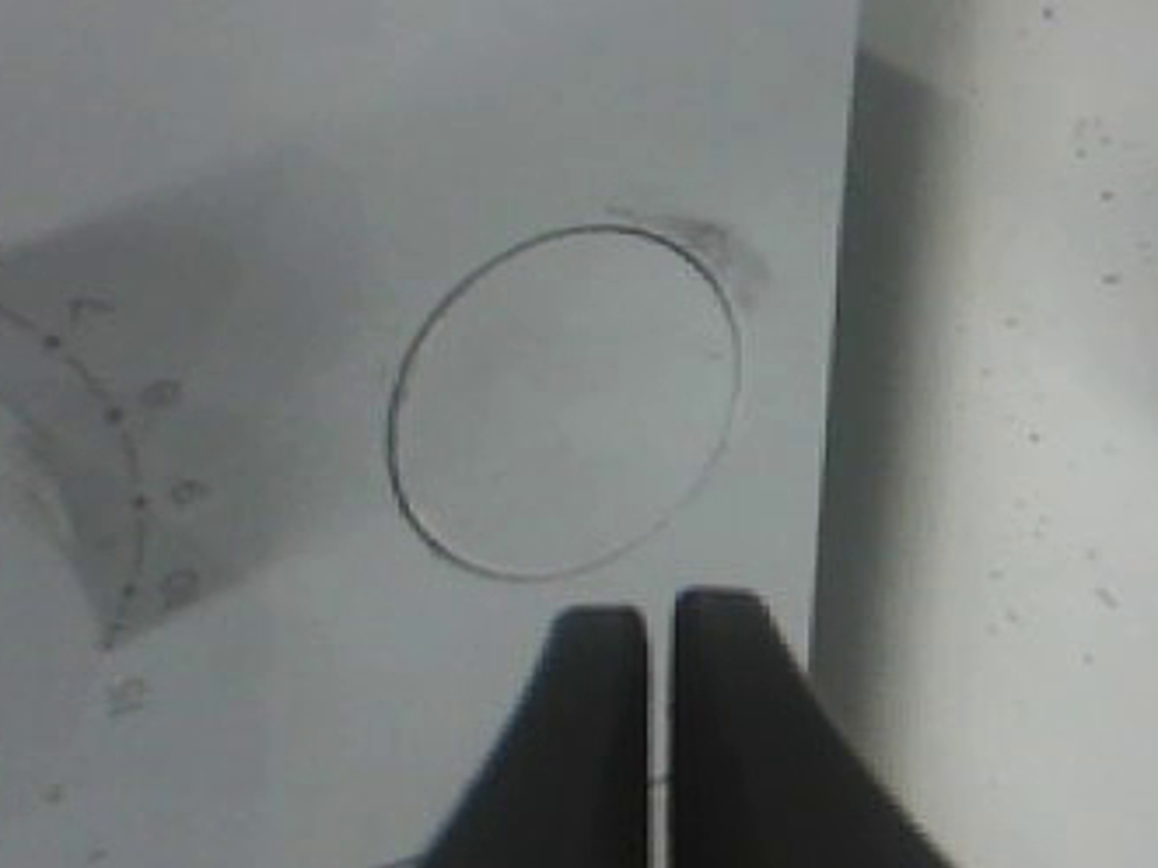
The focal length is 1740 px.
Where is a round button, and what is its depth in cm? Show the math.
Position in the image: (568, 400)
Opposite edges: (438, 534), (697, 274)
Span in the image = sqrt((697 - 438)**2 + (534 - 274)**2) = 367 px
True span ~ 3.3 cm
Distance from the camera = focal length * true span / span in the image = 1740 * 3.3 / 367 = 15.6 cm
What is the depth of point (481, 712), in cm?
16.5
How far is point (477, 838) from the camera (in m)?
0.083
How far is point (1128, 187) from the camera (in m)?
0.151
